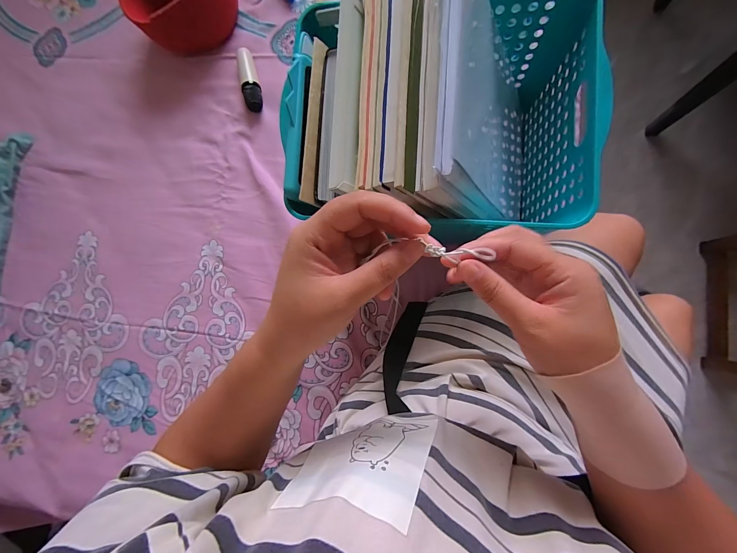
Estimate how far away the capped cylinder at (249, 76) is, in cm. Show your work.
Endpoints: (241, 47), (257, 113)
Physical span ≈ 13.2 cm
Apparent span = sqrt((257 - 241)^2 + (113 - 47)^2) = 68 px
Focal length ≈ 310 px
Distance = focal length * physical span / apparent span = 310 * 13.2 / 68 = 60.2 cm
